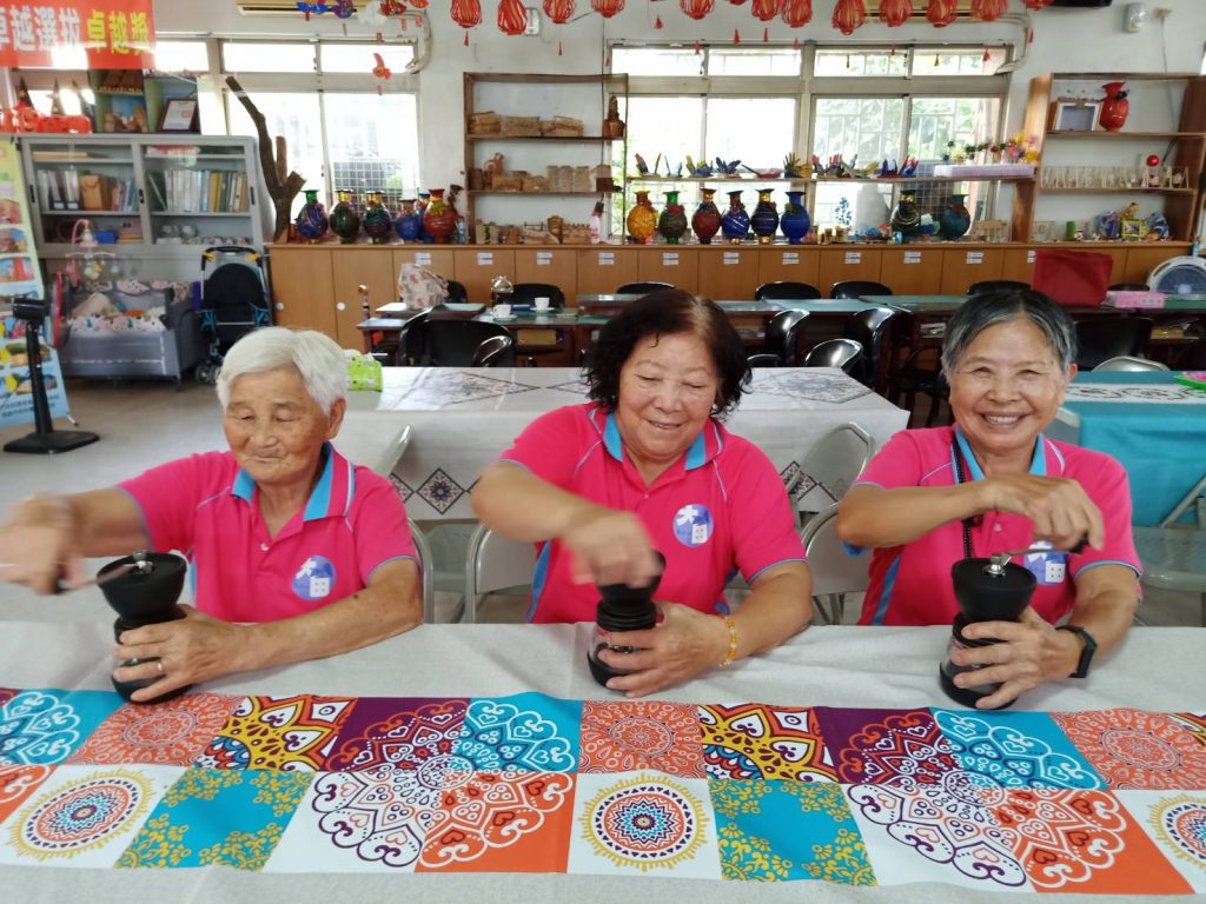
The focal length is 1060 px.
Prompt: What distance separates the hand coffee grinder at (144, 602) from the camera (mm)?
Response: 1265 millimeters

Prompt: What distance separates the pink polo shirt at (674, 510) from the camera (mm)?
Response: 1655 millimeters

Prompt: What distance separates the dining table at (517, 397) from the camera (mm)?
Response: 2831 millimeters

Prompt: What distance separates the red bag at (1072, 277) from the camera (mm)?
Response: 4701 millimeters

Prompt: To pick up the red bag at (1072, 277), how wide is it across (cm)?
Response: 32.8 centimeters

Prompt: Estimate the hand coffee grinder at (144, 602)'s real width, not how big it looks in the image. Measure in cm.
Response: 9.4 centimeters

